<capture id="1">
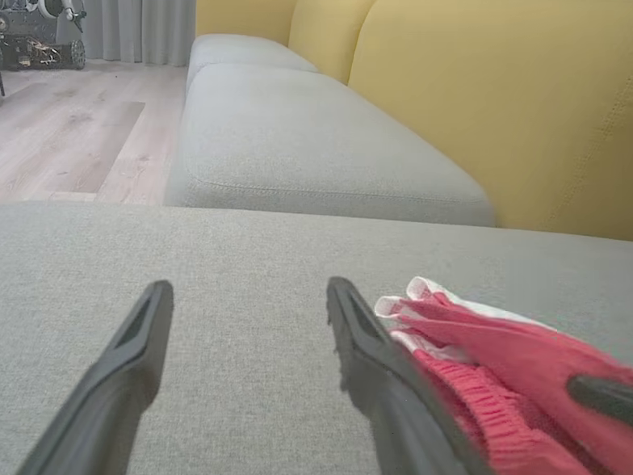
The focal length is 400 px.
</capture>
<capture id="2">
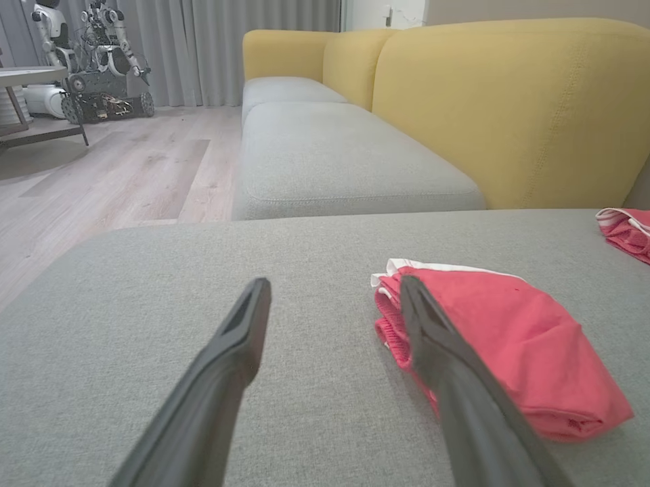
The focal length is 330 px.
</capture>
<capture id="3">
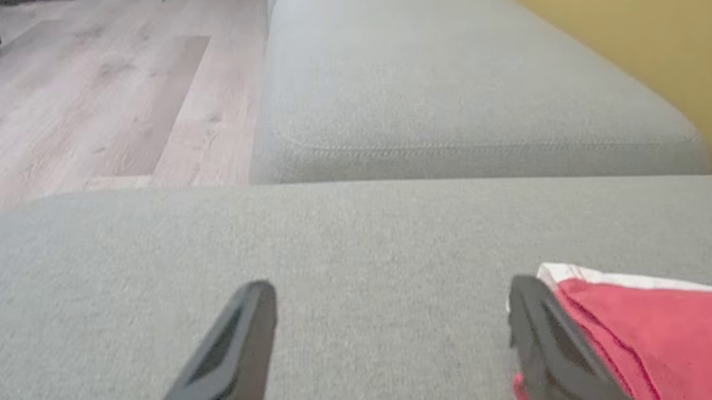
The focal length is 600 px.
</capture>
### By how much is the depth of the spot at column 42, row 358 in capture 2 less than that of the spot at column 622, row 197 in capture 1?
416 mm

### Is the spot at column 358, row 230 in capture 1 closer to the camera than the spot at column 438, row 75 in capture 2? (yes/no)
Yes

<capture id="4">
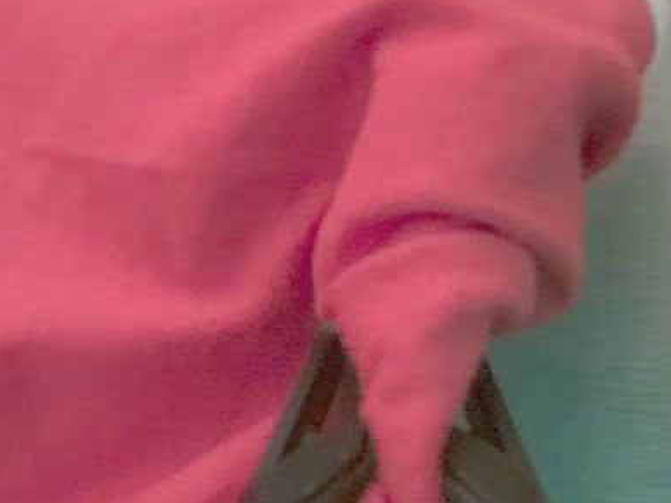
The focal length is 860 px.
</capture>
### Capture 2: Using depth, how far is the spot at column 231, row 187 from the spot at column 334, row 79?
Around 1182 mm

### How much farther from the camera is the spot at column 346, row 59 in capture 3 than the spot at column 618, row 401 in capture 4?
715 mm

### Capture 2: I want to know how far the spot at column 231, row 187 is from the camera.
Around 1569 mm

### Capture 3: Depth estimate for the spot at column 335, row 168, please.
Around 665 mm

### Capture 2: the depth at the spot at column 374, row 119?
Around 1241 mm

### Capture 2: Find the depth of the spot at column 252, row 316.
Around 87 mm

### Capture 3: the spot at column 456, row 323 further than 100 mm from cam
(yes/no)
Yes

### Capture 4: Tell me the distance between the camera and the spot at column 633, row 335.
Around 143 mm

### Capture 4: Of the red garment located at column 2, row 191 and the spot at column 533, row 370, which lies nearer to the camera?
The red garment located at column 2, row 191

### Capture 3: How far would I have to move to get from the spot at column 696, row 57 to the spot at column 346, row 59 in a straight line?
Around 483 mm

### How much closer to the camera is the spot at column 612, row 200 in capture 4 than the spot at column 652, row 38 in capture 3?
754 mm

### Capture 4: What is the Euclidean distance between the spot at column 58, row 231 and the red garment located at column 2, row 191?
Around 10 mm

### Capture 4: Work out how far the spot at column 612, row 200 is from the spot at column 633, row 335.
Around 28 mm

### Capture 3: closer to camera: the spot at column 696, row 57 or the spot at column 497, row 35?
The spot at column 696, row 57

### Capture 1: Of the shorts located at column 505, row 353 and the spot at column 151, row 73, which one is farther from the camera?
The spot at column 151, row 73

